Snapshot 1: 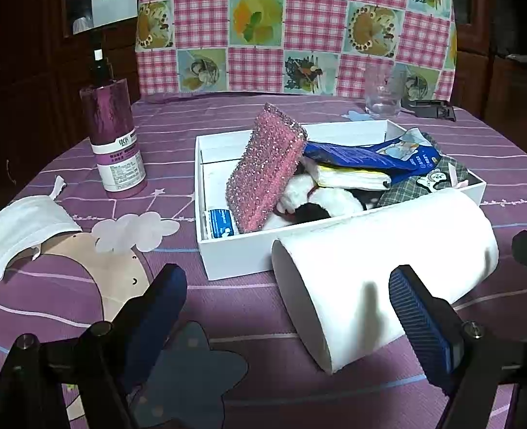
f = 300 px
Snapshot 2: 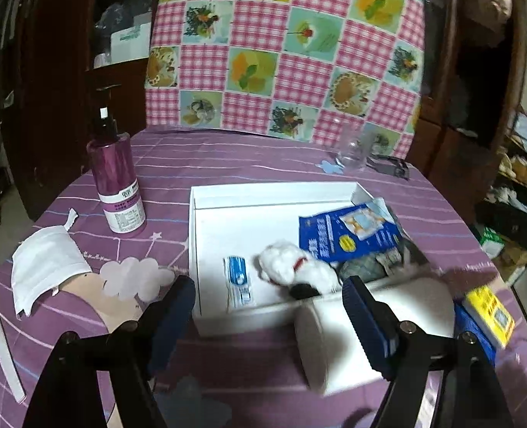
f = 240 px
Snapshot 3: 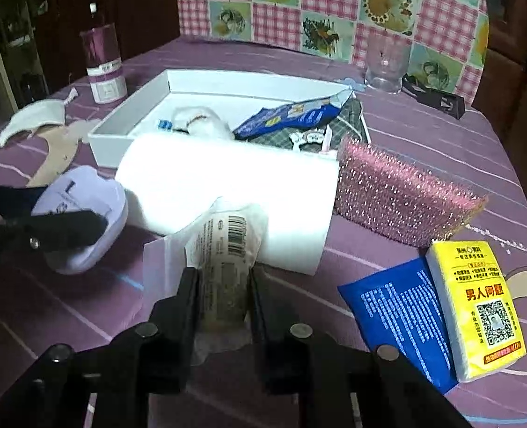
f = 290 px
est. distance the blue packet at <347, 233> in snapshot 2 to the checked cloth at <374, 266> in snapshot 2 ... 5.6 cm.
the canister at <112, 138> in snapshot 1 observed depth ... 27.8 cm.
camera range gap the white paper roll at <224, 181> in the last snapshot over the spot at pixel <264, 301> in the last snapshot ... 6.9 cm.
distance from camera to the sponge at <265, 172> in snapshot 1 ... 22.8 cm.
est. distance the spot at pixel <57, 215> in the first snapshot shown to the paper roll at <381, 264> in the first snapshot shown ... 31.6 cm.
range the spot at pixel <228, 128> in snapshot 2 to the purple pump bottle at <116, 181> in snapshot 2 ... 42.8 cm.
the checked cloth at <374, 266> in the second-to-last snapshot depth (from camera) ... 22.9 cm.
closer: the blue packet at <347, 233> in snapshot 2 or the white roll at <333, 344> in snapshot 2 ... The white roll.
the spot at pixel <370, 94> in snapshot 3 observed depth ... 43.7 cm.
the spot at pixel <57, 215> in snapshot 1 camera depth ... 27.0 cm.
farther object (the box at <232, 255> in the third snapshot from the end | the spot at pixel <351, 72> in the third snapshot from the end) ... The spot at pixel <351, 72> in the third snapshot from the end.
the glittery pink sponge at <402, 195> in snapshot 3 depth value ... 16.2 cm.
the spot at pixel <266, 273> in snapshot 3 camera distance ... 18.7 cm.
